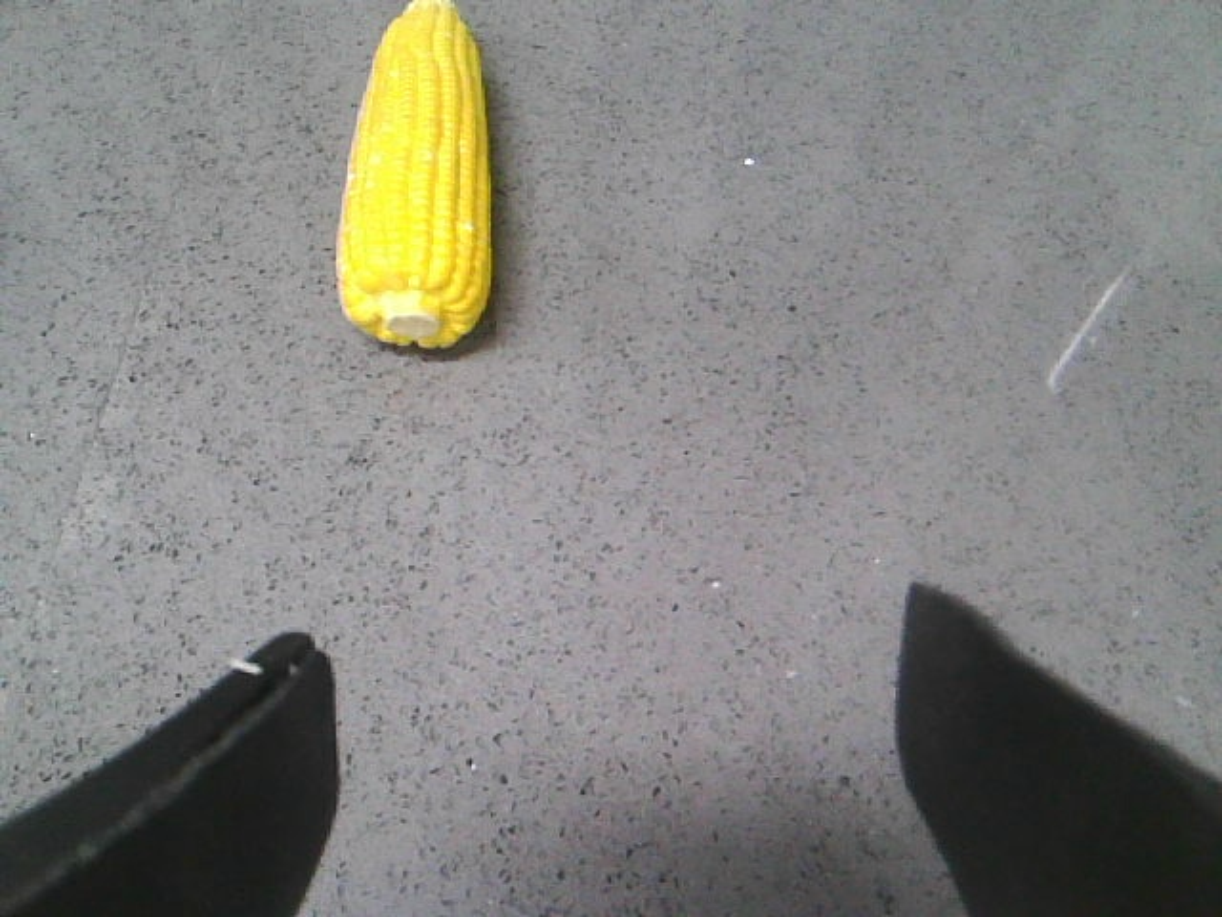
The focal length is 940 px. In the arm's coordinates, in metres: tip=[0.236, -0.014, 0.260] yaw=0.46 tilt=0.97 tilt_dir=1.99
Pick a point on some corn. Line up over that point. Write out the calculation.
Corn: at (413, 247)
Going straight down, the gripper lands at: (600, 906)
Offset right in the picture ≈ -0.059 m
Offset up in the picture ≈ 0.184 m
Picture right, in the arm's axes = (cos(yaw), sin(yaw)) = (cos(0.46), sin(0.46)) = (0.896, 0.444)
Picture up, in the arm's axes = (-sin(yaw), cos(yaw)) = (-0.444, 0.896)
Move = offset right * picture right + offset up * picture up = -0.059 * (0.896, 0.444) + 0.184 * (-0.444, 0.896) = (-0.135, 0.139) m
Target = tip + move = (0.236, -0.014) + (-0.135, 0.139) = (0.101, 0.125) m
Distance to move = sqrt((-0.135)^2 + 0.139^2) = 0.194 m
Lined up before the move (within 0.02 m)? 0.194 >= 0.02, so no
